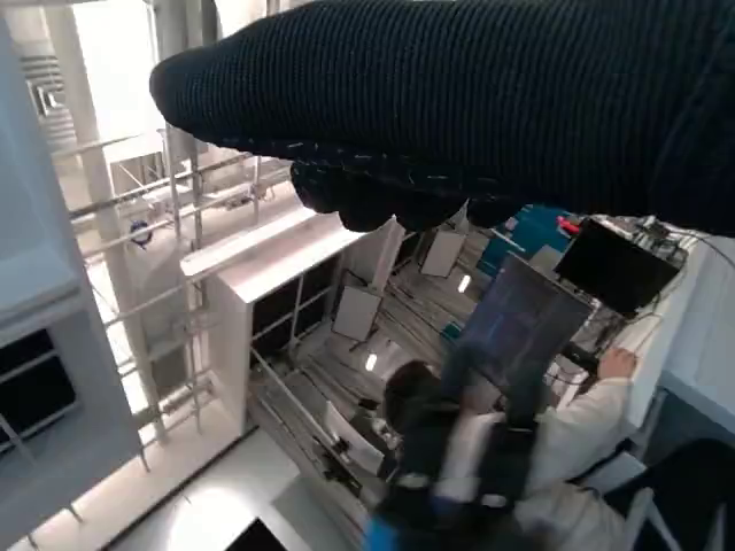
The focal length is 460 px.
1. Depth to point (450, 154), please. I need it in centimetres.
6.1 centimetres
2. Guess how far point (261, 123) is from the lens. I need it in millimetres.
72 millimetres
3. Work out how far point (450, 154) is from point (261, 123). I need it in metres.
0.031 metres
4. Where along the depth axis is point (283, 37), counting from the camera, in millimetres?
67 millimetres
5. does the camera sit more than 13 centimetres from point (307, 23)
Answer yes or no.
no
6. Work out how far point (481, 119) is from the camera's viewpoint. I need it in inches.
2.2 inches
